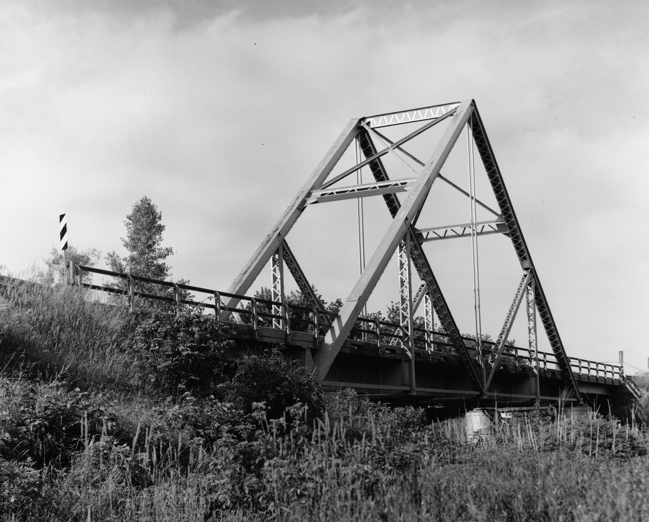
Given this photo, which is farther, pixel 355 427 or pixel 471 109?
pixel 471 109

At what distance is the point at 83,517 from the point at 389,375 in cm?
1513

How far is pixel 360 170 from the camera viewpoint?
27.5 meters

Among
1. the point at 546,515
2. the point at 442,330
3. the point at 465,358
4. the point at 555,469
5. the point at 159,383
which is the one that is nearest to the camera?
the point at 546,515

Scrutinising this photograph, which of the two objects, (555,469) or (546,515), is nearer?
(546,515)

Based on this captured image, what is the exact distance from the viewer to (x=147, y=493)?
10602mm

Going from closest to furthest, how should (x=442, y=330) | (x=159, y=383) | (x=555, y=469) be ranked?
1. (x=555, y=469)
2. (x=159, y=383)
3. (x=442, y=330)

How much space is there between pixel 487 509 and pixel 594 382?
4298 cm

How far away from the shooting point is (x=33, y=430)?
37.1 ft

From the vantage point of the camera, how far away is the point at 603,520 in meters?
7.44

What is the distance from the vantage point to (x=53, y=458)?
36.8 feet

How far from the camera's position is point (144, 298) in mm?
17109

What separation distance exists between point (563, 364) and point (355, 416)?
25649 millimetres

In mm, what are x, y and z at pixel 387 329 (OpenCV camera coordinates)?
(3984, 4330, 48562)

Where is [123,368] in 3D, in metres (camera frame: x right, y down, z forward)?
(-3.89, 2.09, 14.80)

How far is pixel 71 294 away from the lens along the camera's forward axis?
1561 cm

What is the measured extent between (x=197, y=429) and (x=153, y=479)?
6.84 feet

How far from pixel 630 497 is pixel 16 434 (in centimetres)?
836

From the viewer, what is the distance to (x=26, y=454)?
11.1m

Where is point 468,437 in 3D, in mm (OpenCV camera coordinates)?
(3618, 4419, 19156)

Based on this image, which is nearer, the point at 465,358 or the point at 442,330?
the point at 465,358

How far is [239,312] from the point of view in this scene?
706 inches

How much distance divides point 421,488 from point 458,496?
0.52 m
